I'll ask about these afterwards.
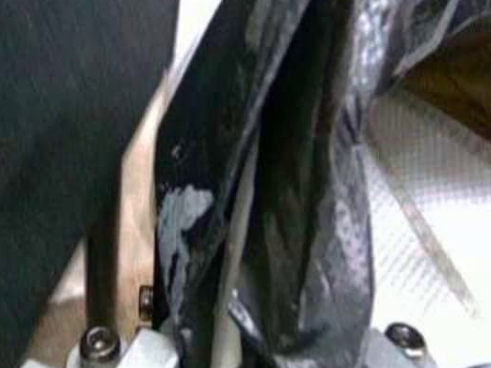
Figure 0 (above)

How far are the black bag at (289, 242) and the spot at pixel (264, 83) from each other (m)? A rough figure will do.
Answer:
0.02 metres
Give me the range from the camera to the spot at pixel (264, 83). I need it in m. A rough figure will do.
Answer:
0.07 metres
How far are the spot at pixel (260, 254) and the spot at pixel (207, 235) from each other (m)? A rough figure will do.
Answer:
0.01 metres
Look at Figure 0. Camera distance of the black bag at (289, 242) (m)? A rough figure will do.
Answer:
0.07 metres
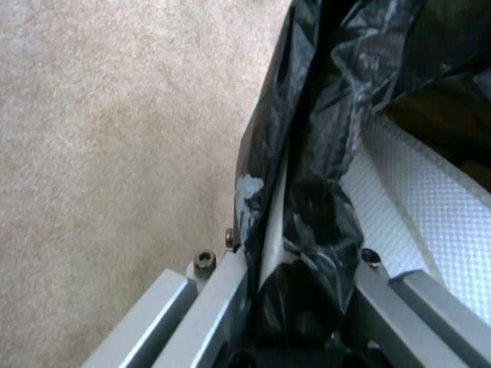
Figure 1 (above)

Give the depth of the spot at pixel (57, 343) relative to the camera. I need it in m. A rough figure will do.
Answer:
0.26 metres
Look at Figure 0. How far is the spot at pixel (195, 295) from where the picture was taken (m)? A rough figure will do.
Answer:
0.08 metres
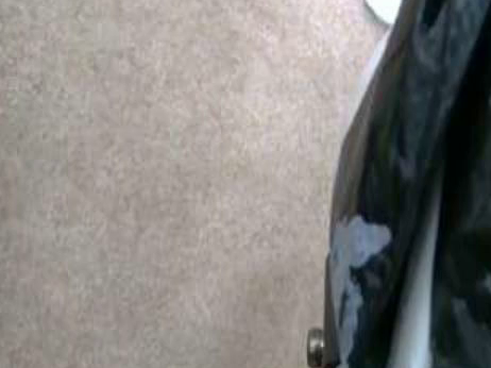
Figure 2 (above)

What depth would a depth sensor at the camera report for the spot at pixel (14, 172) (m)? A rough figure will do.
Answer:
0.41 metres
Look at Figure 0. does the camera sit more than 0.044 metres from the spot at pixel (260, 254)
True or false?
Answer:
True
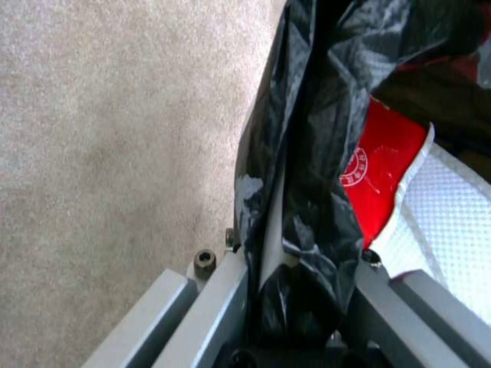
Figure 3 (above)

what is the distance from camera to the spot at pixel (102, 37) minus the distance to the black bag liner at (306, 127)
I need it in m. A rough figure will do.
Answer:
0.24 metres
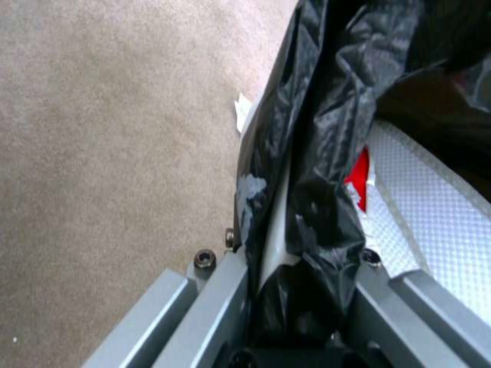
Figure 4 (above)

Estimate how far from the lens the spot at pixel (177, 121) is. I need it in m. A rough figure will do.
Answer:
0.58 metres
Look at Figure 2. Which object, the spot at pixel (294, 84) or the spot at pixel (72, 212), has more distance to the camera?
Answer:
The spot at pixel (294, 84)
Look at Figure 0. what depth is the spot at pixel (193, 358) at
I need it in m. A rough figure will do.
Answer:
0.08 metres
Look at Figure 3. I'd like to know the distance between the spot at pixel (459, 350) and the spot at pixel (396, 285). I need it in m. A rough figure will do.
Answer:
0.02 metres
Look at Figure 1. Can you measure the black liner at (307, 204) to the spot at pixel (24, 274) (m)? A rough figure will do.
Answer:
0.32 metres
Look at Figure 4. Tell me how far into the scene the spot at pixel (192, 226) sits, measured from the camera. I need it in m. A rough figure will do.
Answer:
0.51 metres
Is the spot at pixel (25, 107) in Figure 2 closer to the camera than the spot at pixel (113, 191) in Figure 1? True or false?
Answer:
False
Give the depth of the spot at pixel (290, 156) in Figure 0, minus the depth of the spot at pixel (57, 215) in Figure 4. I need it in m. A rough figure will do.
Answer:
-0.30 metres
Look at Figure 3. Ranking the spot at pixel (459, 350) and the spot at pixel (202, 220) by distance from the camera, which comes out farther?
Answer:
The spot at pixel (202, 220)
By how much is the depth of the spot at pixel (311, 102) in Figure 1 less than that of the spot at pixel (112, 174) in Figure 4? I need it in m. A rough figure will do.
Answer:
0.37 metres
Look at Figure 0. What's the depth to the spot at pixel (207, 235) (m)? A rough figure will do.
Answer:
0.08 metres
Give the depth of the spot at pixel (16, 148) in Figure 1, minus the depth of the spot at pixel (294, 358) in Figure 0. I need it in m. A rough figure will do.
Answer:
0.20 metres
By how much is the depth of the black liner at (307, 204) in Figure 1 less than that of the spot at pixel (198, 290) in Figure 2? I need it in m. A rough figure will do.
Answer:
0.35 metres
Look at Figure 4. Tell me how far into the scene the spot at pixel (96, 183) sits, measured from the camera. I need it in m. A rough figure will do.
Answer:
0.43 metres
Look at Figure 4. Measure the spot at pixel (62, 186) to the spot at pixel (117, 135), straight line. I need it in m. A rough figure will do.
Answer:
0.12 metres
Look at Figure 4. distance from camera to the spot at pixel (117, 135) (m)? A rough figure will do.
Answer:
0.48 metres
